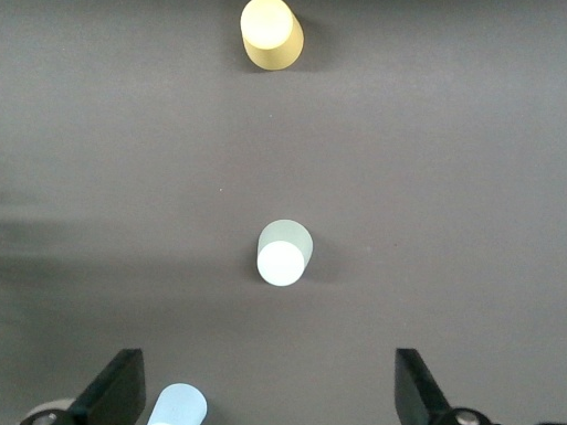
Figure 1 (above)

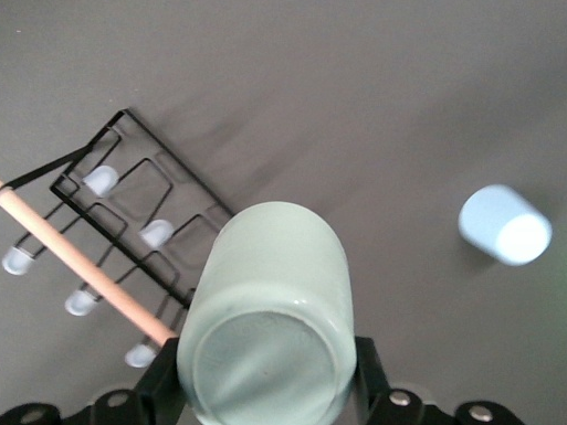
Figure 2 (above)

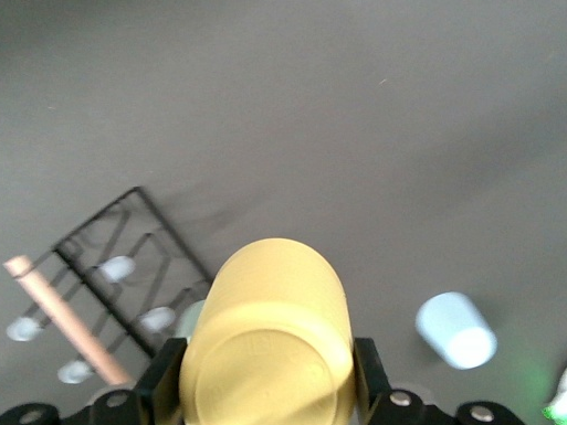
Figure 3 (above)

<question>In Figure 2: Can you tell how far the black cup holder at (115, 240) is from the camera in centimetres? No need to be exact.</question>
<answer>52 cm</answer>
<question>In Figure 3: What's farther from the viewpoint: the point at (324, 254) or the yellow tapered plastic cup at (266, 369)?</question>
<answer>The point at (324, 254)</answer>
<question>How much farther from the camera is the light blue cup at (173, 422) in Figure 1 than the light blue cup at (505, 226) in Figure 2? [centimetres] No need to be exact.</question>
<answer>12 cm</answer>
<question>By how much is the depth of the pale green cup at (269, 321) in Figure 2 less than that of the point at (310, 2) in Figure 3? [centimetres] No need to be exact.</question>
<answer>36 cm</answer>
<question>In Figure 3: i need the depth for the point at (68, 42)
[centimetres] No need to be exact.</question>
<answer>48 cm</answer>
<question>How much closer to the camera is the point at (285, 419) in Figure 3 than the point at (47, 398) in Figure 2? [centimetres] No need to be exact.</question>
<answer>46 cm</answer>
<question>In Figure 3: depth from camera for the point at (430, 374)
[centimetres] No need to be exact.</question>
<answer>63 cm</answer>
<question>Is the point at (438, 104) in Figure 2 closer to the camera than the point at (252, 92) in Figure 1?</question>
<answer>Yes</answer>
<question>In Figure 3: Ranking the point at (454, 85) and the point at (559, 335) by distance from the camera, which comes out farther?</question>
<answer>The point at (559, 335)</answer>
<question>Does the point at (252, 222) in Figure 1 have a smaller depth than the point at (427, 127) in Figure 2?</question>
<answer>No</answer>
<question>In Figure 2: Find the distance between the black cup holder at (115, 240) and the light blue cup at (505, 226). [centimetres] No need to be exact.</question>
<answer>44 cm</answer>
